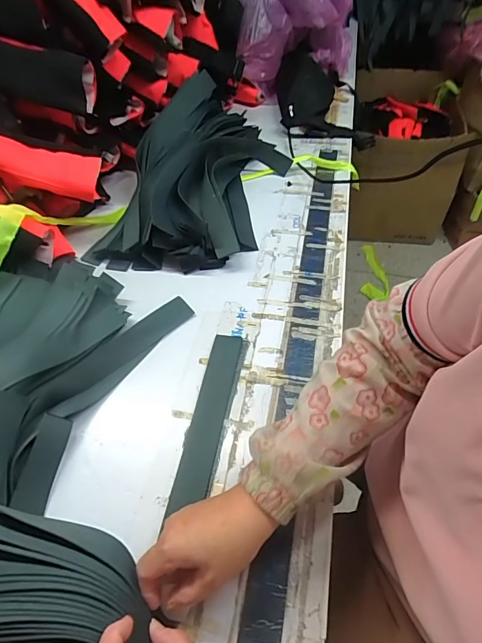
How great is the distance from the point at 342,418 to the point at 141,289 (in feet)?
1.281

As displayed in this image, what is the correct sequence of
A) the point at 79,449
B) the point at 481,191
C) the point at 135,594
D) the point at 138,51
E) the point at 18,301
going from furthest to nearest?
the point at 481,191
the point at 138,51
the point at 18,301
the point at 79,449
the point at 135,594

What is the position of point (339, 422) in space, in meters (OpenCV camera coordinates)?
(0.089, 0.092, 0.347)

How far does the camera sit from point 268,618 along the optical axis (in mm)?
353

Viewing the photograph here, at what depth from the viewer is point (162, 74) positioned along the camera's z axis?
774 millimetres

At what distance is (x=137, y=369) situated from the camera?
1.730 ft

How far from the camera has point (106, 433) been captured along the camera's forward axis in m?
0.475

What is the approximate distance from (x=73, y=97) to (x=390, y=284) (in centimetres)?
129.8

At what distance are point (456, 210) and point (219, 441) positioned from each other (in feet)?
4.931

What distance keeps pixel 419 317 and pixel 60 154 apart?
58.3 centimetres

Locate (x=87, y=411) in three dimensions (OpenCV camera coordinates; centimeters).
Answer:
(-19.4, 11.4, 48.9)

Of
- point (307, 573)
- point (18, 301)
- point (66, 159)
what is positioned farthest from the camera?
point (66, 159)

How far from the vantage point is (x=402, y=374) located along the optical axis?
353mm

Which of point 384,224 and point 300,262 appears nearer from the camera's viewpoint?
point 300,262

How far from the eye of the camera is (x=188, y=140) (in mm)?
775

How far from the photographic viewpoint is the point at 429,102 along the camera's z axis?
1.644m

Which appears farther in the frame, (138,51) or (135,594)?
(138,51)

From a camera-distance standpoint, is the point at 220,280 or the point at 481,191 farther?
the point at 481,191

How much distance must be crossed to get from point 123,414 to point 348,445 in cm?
28.1

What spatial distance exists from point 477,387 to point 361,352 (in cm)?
11.9

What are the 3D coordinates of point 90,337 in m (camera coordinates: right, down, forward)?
(-0.201, 0.022, 0.520)

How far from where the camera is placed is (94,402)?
49.6 centimetres

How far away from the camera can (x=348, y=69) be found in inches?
42.25
